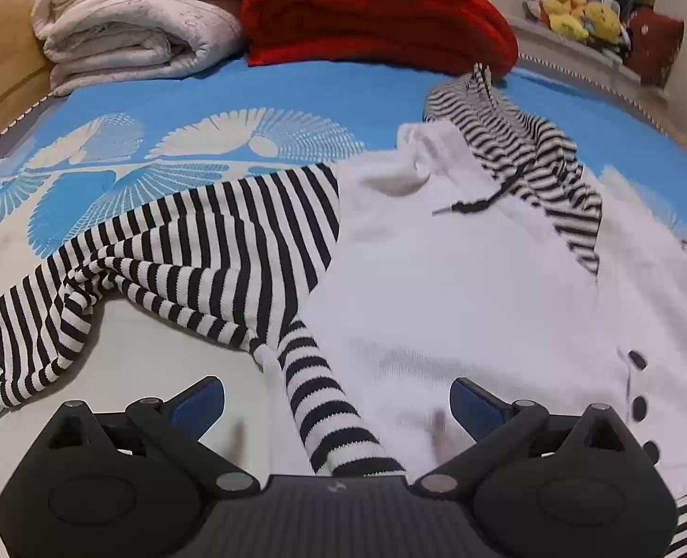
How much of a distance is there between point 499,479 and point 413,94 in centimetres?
60.3

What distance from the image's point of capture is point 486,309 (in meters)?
0.235

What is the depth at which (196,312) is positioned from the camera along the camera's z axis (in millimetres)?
214

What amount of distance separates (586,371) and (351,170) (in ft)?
0.856

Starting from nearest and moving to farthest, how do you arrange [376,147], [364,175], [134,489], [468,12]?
[134,489] < [364,175] < [376,147] < [468,12]

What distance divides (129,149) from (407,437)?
47.6 cm

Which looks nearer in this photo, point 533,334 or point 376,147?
point 533,334

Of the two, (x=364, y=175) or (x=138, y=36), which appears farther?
(x=138, y=36)

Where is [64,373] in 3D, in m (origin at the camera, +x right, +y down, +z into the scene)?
(-0.209, 0.067, 0.194)

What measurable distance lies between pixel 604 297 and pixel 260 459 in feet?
1.019

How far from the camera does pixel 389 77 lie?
0.584m

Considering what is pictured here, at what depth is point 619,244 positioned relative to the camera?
293 mm

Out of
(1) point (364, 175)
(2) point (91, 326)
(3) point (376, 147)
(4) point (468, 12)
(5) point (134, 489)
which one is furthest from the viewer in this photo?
(4) point (468, 12)

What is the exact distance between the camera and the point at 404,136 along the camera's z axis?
0.356 metres

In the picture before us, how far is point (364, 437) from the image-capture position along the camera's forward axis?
15.1 centimetres

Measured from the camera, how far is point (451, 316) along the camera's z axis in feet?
0.735

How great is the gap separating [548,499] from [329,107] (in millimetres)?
516

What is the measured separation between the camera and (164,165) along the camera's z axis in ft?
1.185

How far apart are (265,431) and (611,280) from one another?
0.332 metres

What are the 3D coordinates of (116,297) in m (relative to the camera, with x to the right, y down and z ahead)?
(-0.183, 0.012, 0.239)

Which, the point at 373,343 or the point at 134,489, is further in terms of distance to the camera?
the point at 373,343

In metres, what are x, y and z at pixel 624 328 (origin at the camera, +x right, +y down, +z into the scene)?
(0.248, 0.040, 0.232)

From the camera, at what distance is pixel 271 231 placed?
268 mm
